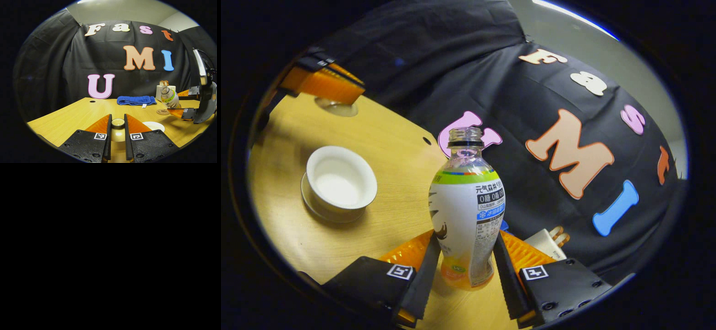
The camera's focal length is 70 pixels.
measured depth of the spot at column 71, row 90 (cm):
70.6
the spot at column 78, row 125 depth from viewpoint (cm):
22.5
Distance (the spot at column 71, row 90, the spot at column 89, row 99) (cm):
23.5
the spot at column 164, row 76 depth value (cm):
64.3
